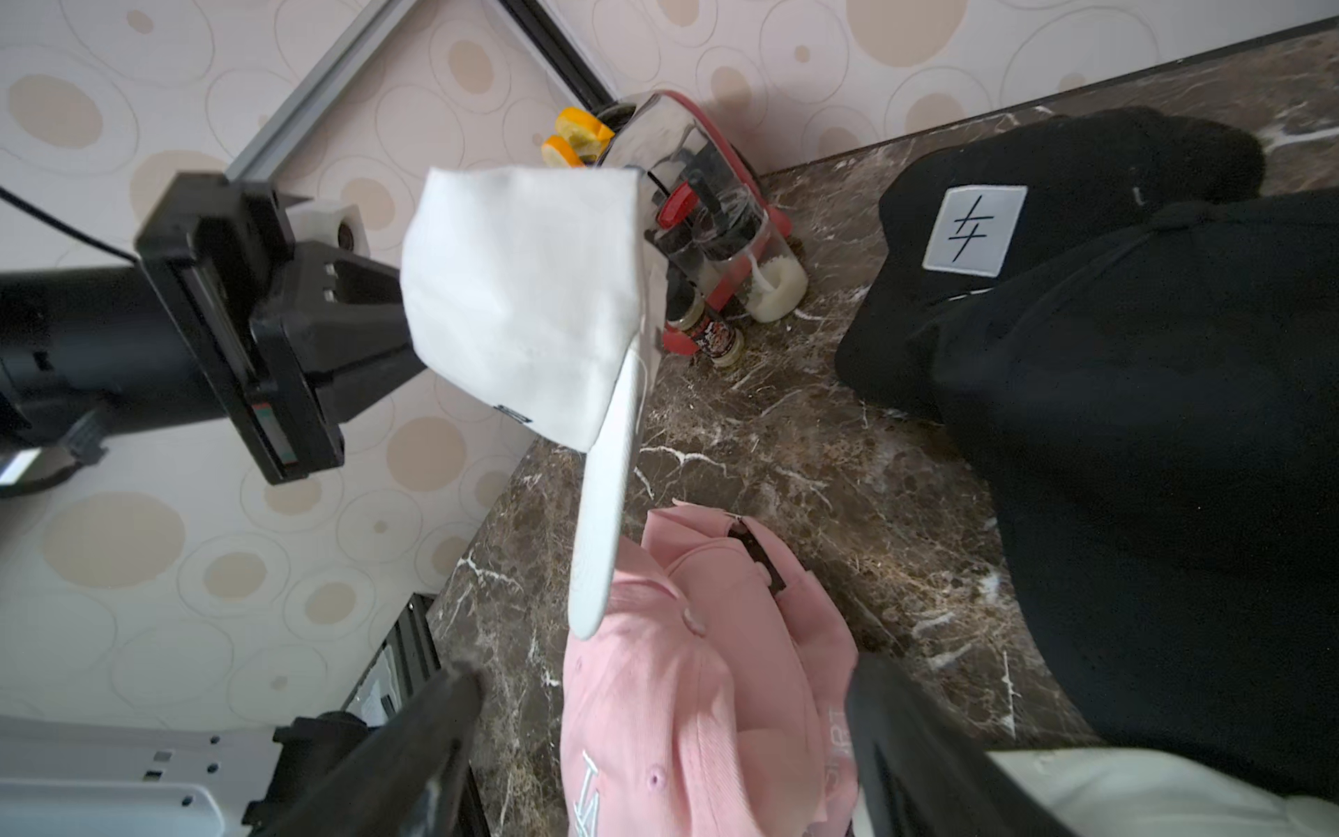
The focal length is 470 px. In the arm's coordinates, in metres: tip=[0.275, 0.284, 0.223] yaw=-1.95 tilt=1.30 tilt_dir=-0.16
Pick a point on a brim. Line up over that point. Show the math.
Brim: at (1192, 658)
Spot straight below the gripper: (956, 802)
Offset right in the image ≈ 0.103 m
Offset up in the image ≈ 0.033 m
Image right, in the arm's axes = (cos(yaw), sin(yaw)) = (cos(-1.95), sin(-1.95)) = (-0.370, -0.929)
Image up, in the arm's axes = (-sin(yaw), cos(yaw)) = (0.929, -0.370)
Move = offset right × image right + offset up × image up = 0.103 × (-0.370, -0.929) + 0.033 × (0.929, -0.370) = (-0.007, -0.108) m
New position = tip + move = (0.275, 0.284) + (-0.007, -0.108) = (0.268, 0.176) m
Length of the move = √((-0.007)² + (-0.108)²) = 0.108 m
Lined up already (within 0.02 m)? 0.108 ≥ 0.02, so no
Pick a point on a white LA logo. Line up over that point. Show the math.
White LA logo: at (588, 806)
Spot straight below the gripper: (956, 802)
Offset right in the image ≈ -0.133 m
Offset up in the image ≈ -0.002 m
Image right, in the arm's axes = (cos(yaw), sin(yaw)) = (cos(-1.95), sin(-1.95)) = (-0.370, -0.929)
Image up, in the arm's axes = (-sin(yaw), cos(yaw)) = (0.929, -0.370)
Move = offset right × image right + offset up × image up = -0.133 × (-0.370, -0.929) + (-0.002) × (0.929, -0.370) = (0.047, 0.124) m
New position = tip + move = (0.275, 0.284) + (0.047, 0.124) = (0.322, 0.408) m
Length of the move = √(0.047² + 0.124²) = 0.133 m
Lined up already (within 0.02 m)? 0.133 ≥ 0.02, so no
